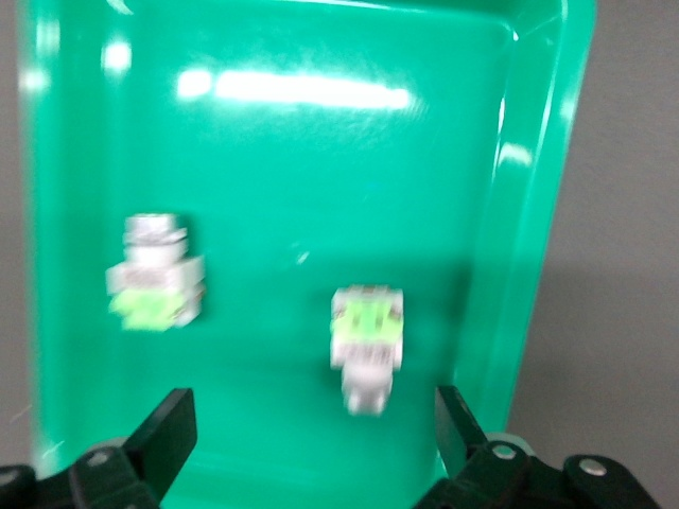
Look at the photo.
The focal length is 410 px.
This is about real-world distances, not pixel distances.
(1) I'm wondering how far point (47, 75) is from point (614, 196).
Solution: 0.303 meters
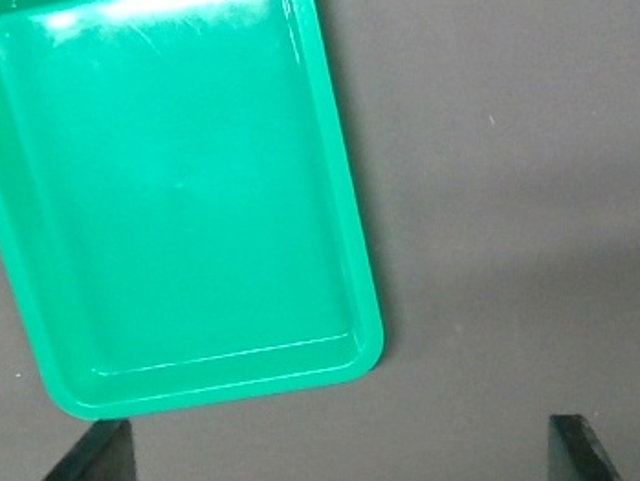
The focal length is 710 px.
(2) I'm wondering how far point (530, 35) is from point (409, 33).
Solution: 0.084 meters
